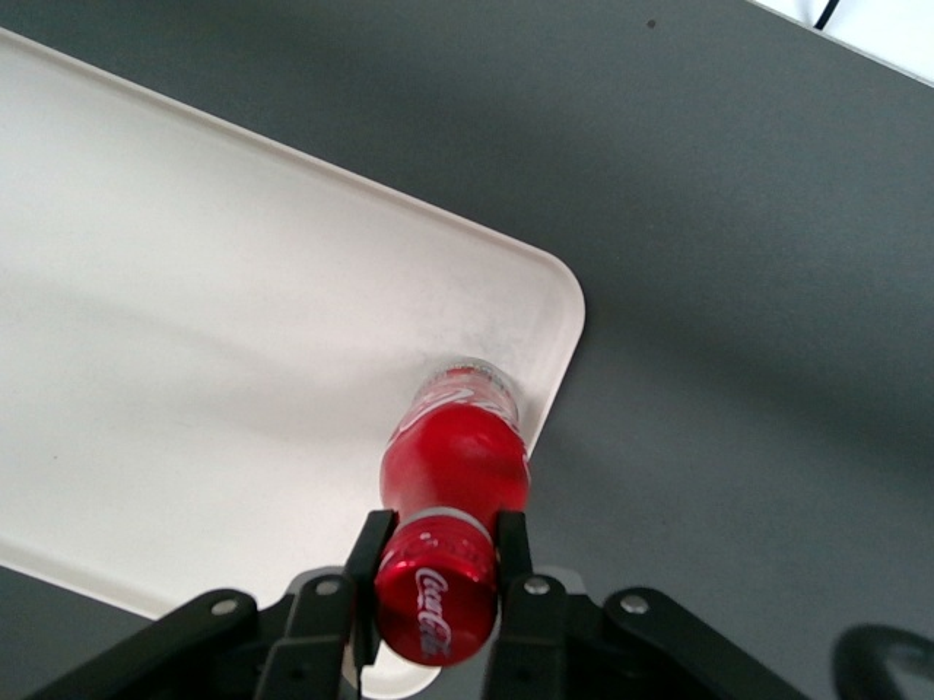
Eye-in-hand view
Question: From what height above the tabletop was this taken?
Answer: approx. 0.316 m

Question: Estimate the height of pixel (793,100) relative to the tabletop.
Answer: approx. 0.000 m

